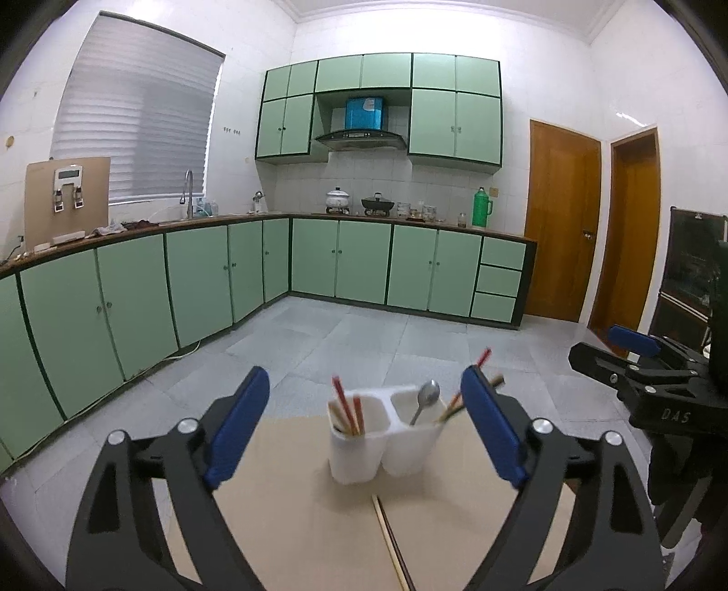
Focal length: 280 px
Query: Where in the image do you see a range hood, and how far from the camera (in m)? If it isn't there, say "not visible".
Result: (362, 139), 2.14 m
